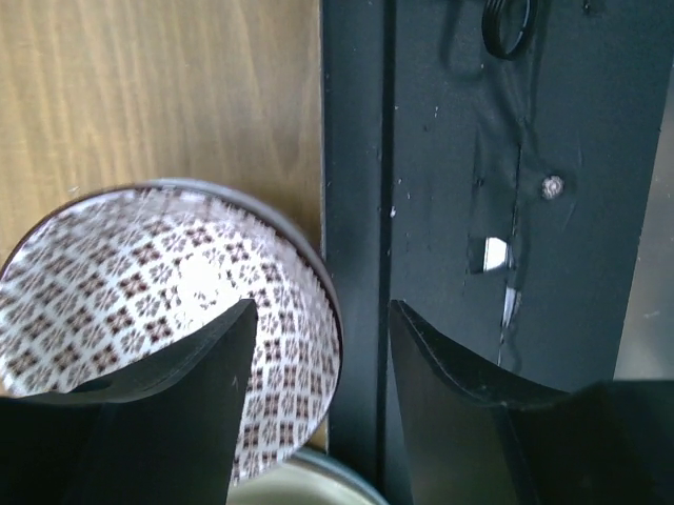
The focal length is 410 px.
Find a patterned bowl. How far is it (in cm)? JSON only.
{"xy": [127, 268], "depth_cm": 17.3}
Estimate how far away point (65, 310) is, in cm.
15.4
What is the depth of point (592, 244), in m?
0.201
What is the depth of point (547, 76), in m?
0.181
